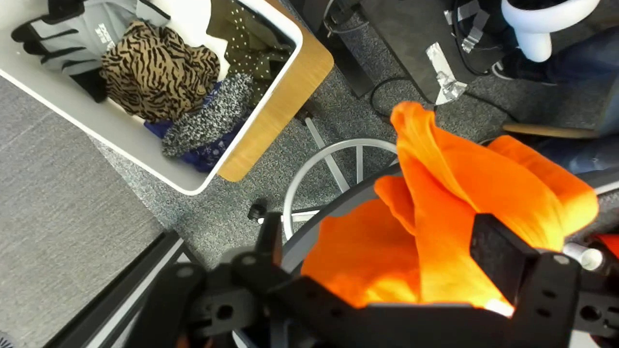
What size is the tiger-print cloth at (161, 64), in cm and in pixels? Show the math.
Real size ≈ 16.4 cm
Edge pixels: (135, 114), (177, 34)
Size in pixels = √((177 - 135)² + (114 - 34)²) = 90 px
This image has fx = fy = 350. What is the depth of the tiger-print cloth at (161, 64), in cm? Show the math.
Depth = focal length × real size / size in pixels = 350 × 16.4 / 90 = 63.8 cm
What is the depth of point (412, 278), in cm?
21.6
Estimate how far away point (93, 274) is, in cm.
142.3
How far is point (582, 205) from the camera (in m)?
0.207
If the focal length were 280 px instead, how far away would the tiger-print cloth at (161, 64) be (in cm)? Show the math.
Depth = focal length × real size / size in pixels = 280 × 16.4 / 90 = 51.0 cm
